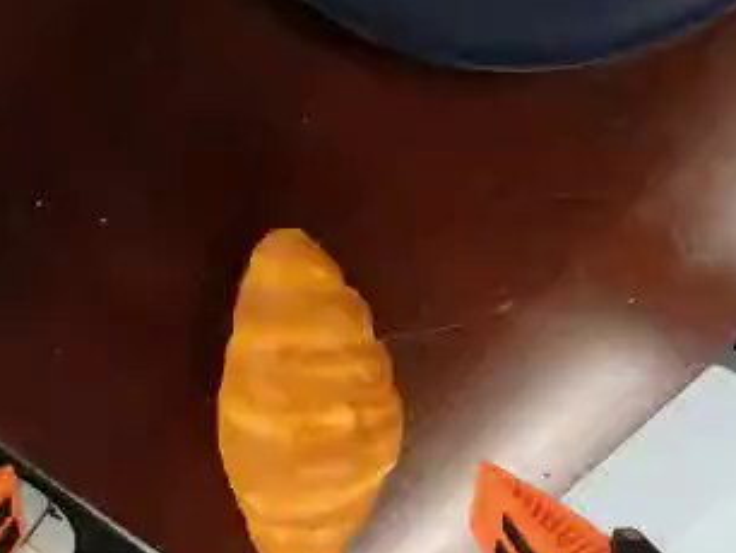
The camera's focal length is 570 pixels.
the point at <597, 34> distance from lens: 219 millimeters
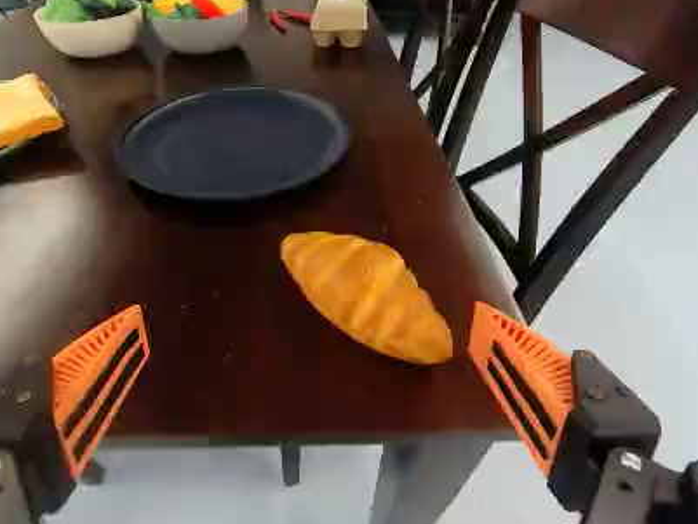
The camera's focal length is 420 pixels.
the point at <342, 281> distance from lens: 272 millimeters
